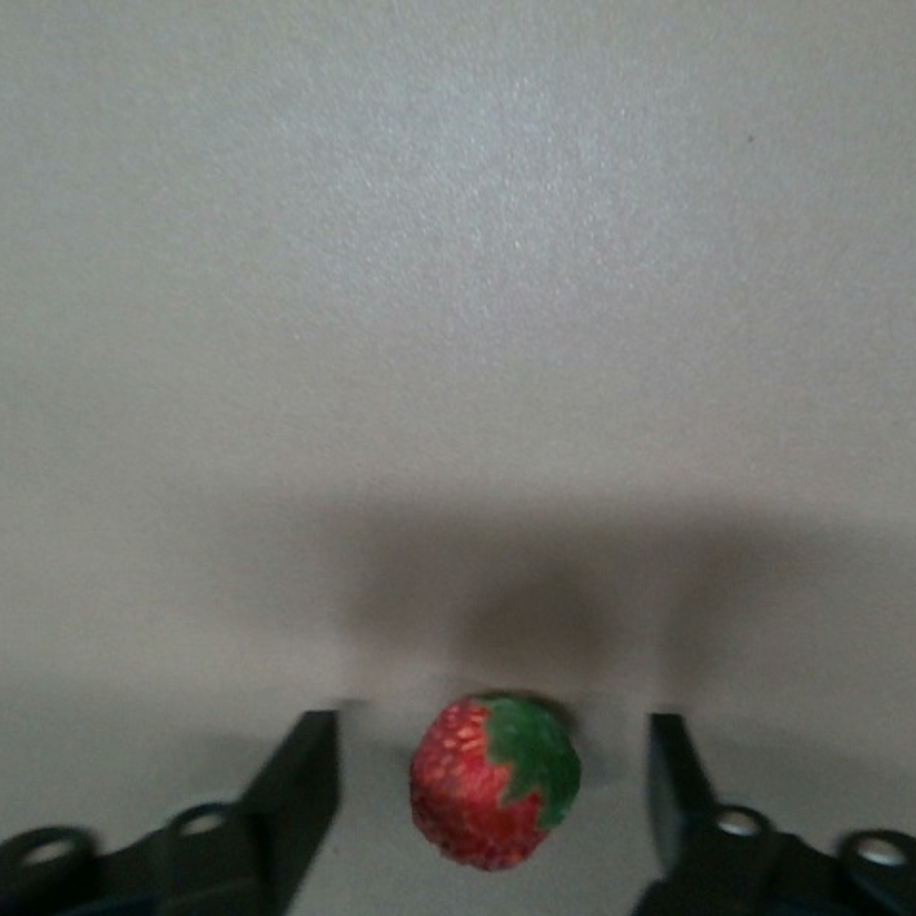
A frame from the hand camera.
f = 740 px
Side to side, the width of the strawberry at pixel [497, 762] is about 0.031 meters.
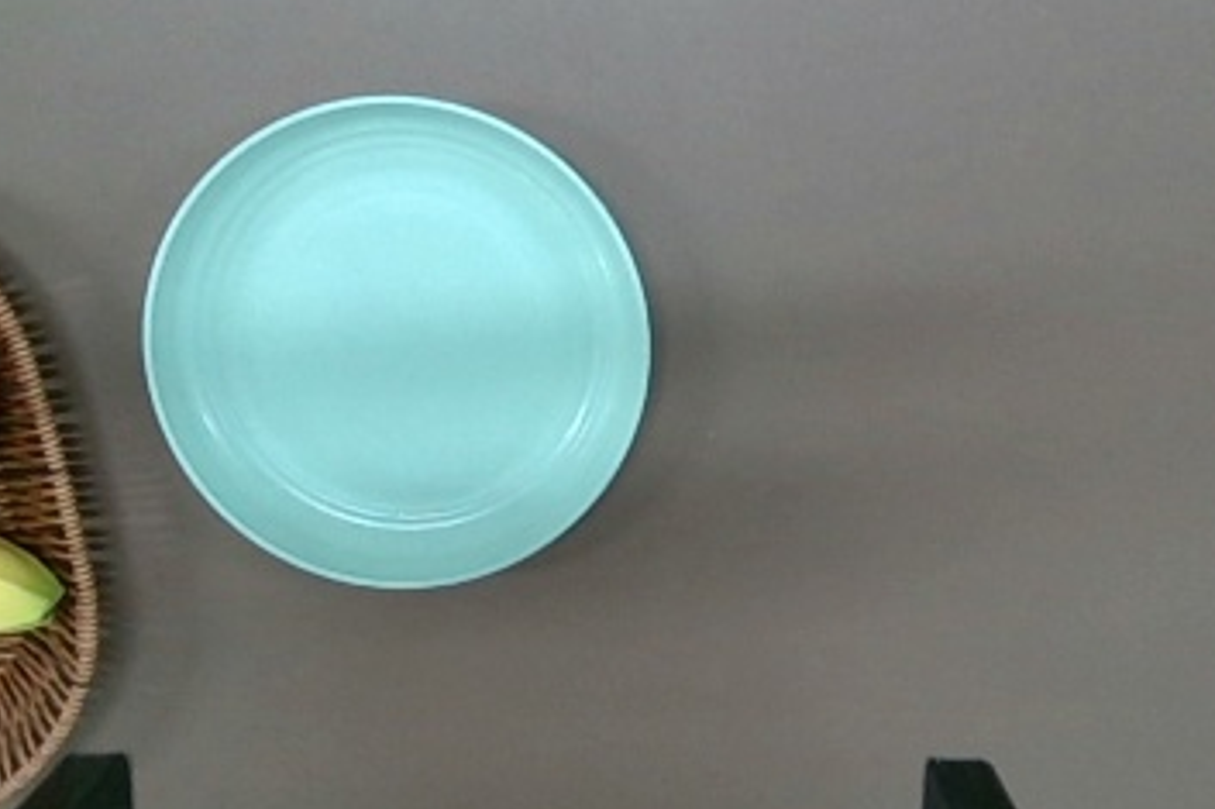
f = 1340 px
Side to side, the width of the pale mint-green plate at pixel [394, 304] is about 0.198 meters.
